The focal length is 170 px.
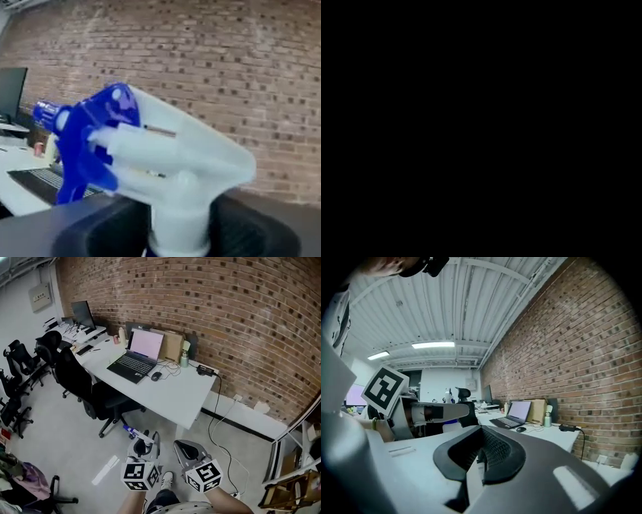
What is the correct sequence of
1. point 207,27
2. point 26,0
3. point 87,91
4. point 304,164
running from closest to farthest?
point 304,164
point 207,27
point 87,91
point 26,0

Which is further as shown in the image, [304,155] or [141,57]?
[141,57]

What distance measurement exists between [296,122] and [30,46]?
8.076 feet

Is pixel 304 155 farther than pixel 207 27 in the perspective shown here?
No

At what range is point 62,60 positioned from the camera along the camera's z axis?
131.1 cm

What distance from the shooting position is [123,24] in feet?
3.98

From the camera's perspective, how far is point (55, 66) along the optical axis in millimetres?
1327

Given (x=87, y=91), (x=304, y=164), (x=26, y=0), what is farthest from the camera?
(x=26, y=0)

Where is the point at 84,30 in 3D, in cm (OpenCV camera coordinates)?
(-70.1, -86.3, 130.6)

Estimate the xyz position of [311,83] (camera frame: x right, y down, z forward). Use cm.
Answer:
(98.3, -26.2, 85.6)

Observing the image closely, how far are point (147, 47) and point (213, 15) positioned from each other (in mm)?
553

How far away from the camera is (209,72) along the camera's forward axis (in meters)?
1.02

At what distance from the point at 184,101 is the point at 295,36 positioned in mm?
942

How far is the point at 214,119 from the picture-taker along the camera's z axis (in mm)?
982

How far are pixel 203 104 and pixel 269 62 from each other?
52.7 cm

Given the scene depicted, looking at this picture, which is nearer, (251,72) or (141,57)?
(251,72)

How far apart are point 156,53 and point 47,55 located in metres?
1.10

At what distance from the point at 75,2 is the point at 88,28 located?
519 mm

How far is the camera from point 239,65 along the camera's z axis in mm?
977

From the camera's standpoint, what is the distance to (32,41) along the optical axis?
1480 millimetres

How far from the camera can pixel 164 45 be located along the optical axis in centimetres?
110.6

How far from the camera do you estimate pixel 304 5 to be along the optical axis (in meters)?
0.89

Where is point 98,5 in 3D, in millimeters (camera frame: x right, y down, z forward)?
(-603, -1147, 1313)
